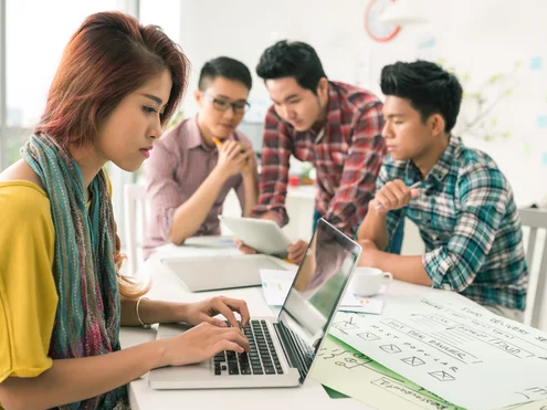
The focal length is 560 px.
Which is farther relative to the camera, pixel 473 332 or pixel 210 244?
pixel 210 244

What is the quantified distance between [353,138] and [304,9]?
2549mm

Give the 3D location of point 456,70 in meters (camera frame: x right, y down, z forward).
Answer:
(1.18, -0.87, 3.63)

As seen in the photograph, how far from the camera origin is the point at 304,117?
2.15m

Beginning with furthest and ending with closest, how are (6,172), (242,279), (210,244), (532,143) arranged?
(532,143) → (210,244) → (242,279) → (6,172)

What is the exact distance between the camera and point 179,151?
2227 mm

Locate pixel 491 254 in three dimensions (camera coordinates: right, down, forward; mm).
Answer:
(652, 149, 1689)

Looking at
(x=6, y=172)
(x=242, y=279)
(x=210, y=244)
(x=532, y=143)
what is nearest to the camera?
(x=6, y=172)

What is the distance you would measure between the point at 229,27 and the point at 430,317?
3803 millimetres

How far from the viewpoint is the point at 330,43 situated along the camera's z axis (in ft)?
14.0

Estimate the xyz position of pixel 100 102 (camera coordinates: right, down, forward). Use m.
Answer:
(-0.28, -0.16, 0.88)

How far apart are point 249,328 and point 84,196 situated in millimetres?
394

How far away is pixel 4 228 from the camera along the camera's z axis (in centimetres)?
74

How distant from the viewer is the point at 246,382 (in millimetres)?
842

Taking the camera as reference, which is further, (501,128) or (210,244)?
(501,128)

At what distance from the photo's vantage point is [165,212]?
6.82ft

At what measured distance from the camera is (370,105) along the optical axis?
219 cm

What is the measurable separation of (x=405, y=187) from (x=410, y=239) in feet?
5.70

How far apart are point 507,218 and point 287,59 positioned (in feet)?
3.15

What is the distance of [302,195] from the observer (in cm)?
354

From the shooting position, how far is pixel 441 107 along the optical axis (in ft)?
5.88

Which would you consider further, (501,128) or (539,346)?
(501,128)

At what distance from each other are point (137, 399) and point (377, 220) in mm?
1213
